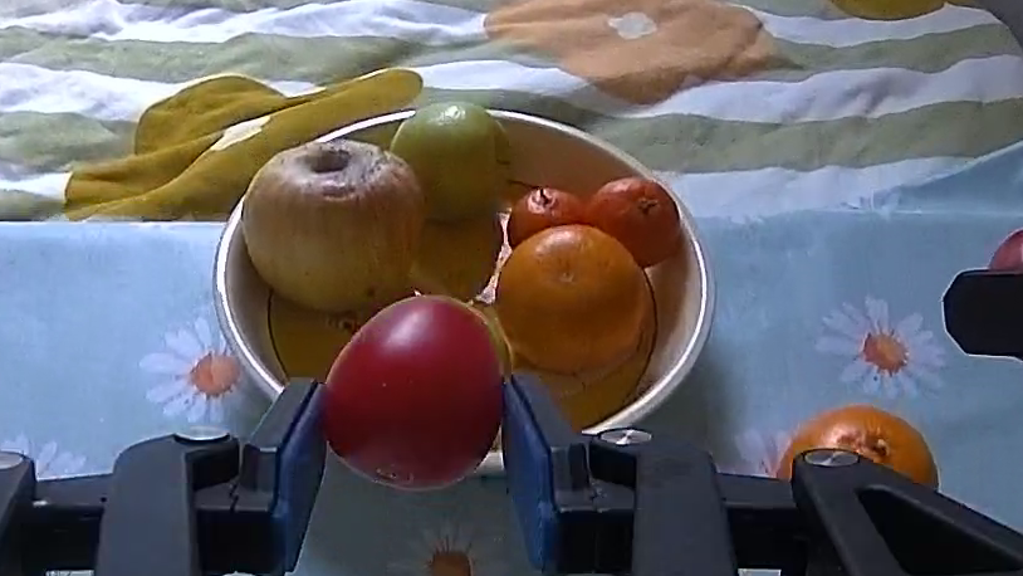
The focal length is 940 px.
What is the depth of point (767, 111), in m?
0.819
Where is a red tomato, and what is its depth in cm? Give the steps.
Position in the image: (415, 393)
Edges: (406, 488), (419, 295)
Size in pixels = √((419 - 406)² + (488 - 295)²) = 193 px
Actual size ≈ 3.2 cm
Distance = focal length × actual size / size in pixels = 940 × 3.2 / 193 = 15.6 cm
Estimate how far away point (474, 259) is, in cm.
41.4
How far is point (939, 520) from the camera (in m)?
0.083
